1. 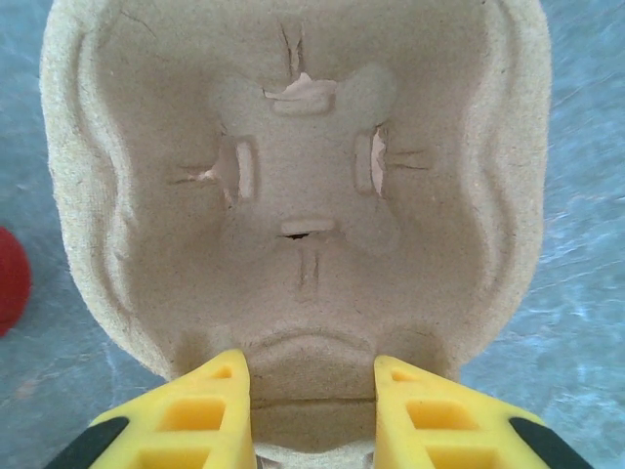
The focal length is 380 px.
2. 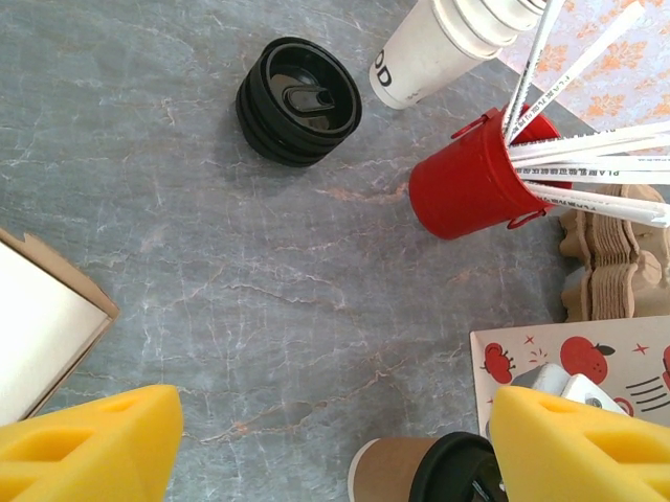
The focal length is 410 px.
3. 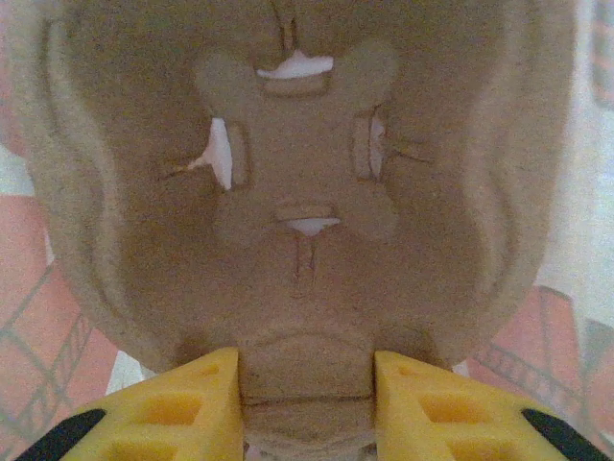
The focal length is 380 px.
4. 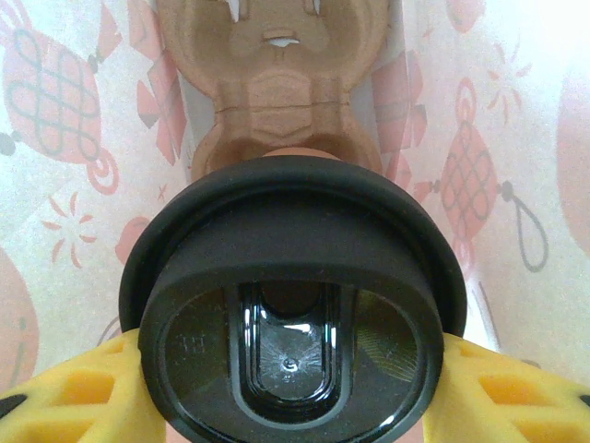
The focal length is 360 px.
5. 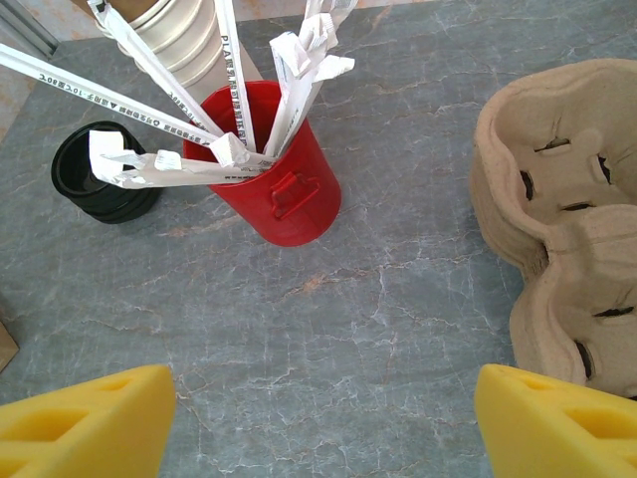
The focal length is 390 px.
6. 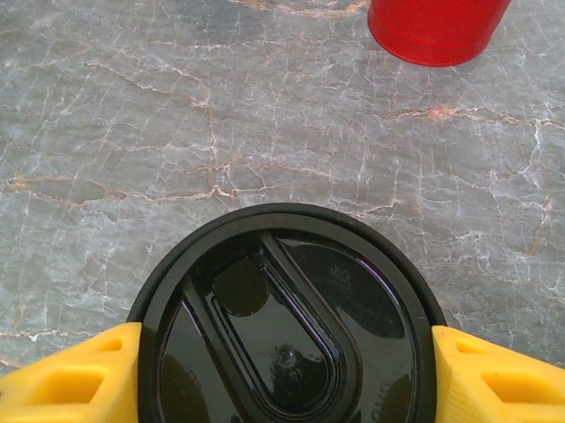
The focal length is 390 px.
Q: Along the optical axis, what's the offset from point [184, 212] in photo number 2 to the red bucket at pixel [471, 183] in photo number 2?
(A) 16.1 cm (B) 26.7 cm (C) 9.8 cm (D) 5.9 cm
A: (D) 5.9 cm
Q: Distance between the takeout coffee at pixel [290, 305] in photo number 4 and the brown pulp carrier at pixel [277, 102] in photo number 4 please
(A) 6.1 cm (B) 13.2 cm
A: (B) 13.2 cm
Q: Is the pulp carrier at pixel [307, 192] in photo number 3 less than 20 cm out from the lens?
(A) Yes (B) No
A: (A) Yes
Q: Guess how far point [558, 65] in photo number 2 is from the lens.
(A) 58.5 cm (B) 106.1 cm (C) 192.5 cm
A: (A) 58.5 cm
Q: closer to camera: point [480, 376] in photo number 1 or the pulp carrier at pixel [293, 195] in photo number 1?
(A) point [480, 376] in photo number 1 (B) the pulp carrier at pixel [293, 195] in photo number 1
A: (B) the pulp carrier at pixel [293, 195] in photo number 1
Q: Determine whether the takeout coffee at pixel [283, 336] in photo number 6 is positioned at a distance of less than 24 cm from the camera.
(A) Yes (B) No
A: (A) Yes
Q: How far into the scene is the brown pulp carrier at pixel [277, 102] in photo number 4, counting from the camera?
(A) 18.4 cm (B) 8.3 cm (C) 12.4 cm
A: (A) 18.4 cm
